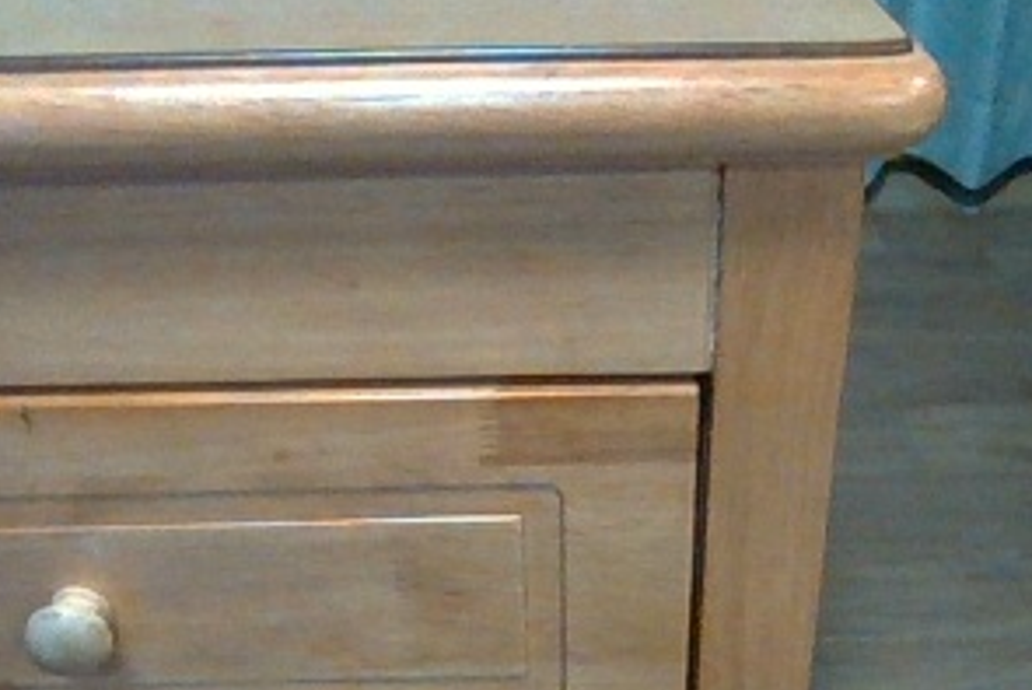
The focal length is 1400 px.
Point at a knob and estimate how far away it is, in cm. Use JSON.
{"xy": [71, 639], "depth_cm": 39.9}
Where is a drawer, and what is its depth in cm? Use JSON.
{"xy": [334, 579], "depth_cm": 41.1}
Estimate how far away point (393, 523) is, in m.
0.401
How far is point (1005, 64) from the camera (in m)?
1.536
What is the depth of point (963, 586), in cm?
96.3
